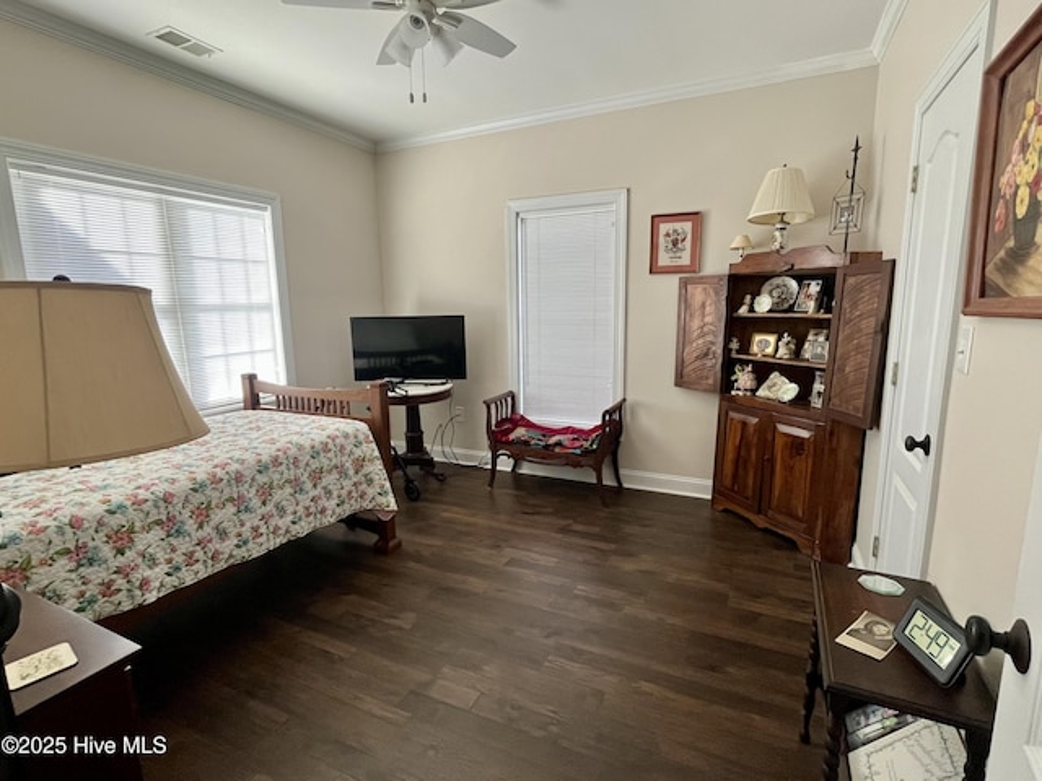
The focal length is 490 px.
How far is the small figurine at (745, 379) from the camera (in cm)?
320.3
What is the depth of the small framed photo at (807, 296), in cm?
281.0
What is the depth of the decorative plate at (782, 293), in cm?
297.7
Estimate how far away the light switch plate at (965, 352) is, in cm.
137.0
